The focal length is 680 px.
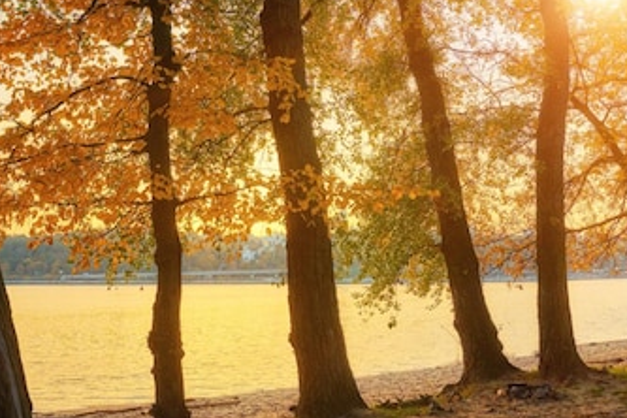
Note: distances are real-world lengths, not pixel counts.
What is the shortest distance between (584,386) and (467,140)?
20.1 ft

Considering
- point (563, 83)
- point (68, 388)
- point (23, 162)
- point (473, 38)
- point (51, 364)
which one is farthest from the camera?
point (51, 364)

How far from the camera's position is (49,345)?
163 ft

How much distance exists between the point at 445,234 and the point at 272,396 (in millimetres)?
12442

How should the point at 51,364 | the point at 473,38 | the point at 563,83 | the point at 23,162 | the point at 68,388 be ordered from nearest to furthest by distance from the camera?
1. the point at 23,162
2. the point at 563,83
3. the point at 473,38
4. the point at 68,388
5. the point at 51,364

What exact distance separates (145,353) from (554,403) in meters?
37.5

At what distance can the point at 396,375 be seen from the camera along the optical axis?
97.1ft

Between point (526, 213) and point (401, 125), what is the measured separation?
160 inches

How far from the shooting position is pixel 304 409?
36.5 ft

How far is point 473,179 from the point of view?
17.0 metres

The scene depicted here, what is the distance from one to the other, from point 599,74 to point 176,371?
11.9 meters

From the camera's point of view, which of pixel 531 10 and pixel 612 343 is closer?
pixel 531 10

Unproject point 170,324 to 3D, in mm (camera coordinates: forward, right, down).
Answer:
(11393, -2199, 1795)

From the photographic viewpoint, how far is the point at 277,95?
11.3 metres

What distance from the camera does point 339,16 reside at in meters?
16.7

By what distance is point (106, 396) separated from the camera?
95.9 feet

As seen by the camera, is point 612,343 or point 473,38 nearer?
point 473,38

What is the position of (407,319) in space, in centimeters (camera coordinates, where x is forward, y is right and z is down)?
(7326, 1017, 1165)

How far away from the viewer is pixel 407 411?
11915 millimetres

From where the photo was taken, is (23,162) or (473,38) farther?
(473,38)

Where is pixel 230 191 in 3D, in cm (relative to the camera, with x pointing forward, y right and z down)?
(1061, -121, -29)

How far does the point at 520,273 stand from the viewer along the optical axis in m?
16.9

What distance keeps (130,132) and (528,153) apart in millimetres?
9494
